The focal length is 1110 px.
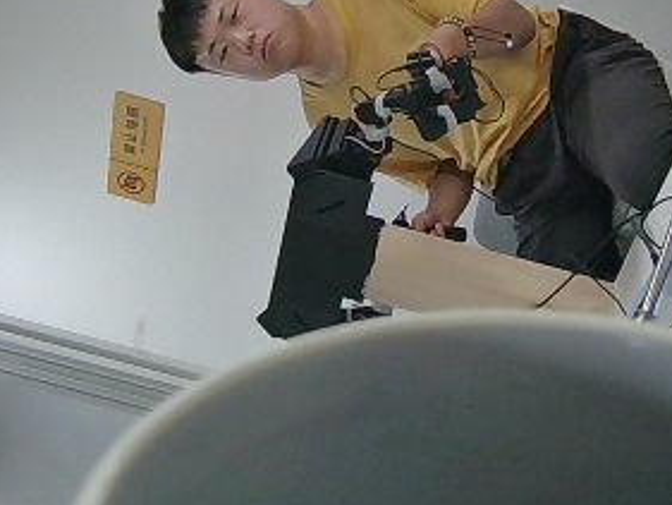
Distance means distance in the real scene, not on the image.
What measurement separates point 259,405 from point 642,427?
0.049m

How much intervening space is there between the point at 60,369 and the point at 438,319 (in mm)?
1012

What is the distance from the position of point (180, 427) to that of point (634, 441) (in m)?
0.058

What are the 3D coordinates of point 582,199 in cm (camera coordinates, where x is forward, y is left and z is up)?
(204.0, -46.0, 9.8)

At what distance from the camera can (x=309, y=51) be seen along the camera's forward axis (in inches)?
82.96

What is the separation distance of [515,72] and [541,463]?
1934 mm

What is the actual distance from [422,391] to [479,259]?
1672mm

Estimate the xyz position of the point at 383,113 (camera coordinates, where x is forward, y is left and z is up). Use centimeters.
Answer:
(162.3, -7.1, 20.5)

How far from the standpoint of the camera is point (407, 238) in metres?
1.807

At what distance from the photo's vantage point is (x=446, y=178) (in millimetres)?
2201

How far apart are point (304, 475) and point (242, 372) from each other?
0.017 m

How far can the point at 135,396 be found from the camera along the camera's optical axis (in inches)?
43.13

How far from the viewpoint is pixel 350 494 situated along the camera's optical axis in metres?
0.149

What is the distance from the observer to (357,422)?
0.147 metres

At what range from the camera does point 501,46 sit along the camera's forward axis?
78.39 inches

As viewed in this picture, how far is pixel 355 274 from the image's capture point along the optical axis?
1782 mm

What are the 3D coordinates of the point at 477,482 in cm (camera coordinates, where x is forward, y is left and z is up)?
(15.1, -1.9, -3.1)

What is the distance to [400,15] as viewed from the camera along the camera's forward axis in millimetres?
2079
